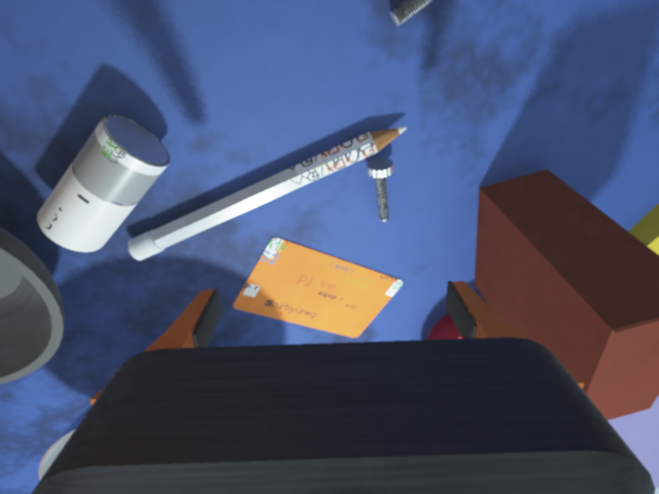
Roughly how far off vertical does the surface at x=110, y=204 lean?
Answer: 70 degrees
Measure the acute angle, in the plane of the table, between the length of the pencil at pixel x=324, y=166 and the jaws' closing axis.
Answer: 20 degrees
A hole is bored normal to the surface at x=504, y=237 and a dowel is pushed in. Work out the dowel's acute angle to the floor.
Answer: 0 degrees
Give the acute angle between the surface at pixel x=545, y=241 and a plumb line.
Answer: 0 degrees
